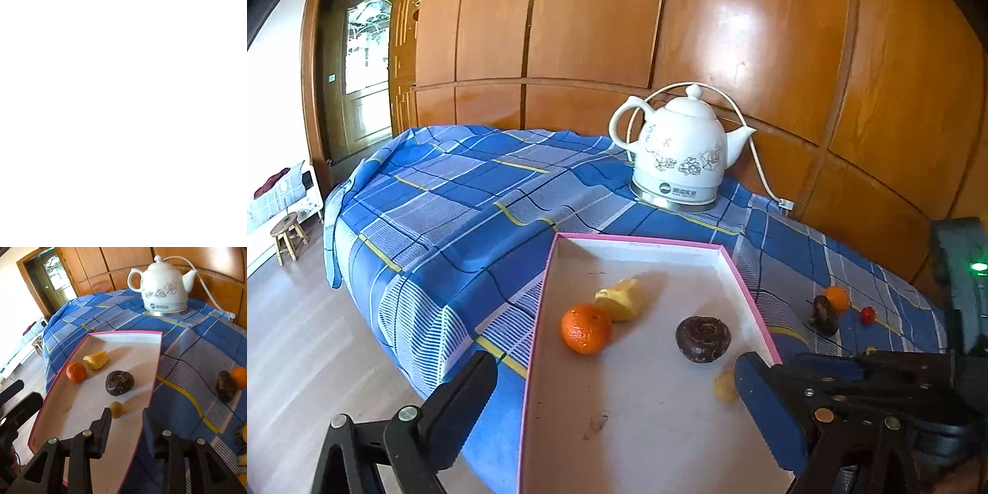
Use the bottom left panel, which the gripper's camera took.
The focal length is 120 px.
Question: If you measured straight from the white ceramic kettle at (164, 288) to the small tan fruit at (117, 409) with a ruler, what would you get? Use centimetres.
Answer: 31.1

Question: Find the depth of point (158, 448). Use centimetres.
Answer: 6.3

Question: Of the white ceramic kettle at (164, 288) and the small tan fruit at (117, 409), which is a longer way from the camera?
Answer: white ceramic kettle

